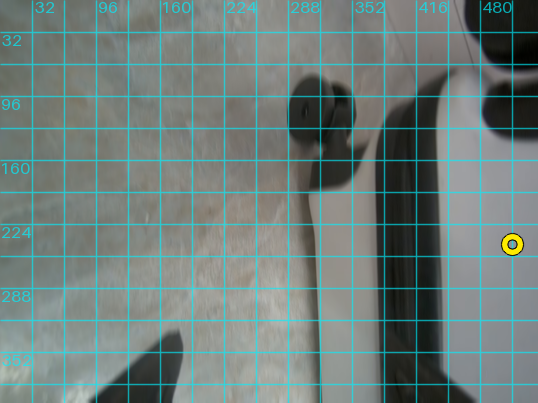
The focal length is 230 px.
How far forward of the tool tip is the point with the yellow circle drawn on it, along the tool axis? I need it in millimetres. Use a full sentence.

Moving straight along its axis, the tool tip reaches the level of the point with the yellow circle drawn on it after 21 millimeters.

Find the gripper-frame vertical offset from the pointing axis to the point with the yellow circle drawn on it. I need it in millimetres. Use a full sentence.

To bring the jaws onto the point with the yellow circle drawn on it vertically in the wrist view, the gripper should travel 32 millimeters up.

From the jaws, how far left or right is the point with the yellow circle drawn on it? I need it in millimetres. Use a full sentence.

To line the gripper up with the point with the yellow circle drawn on it, it needs to move 102 millimeters to the right.

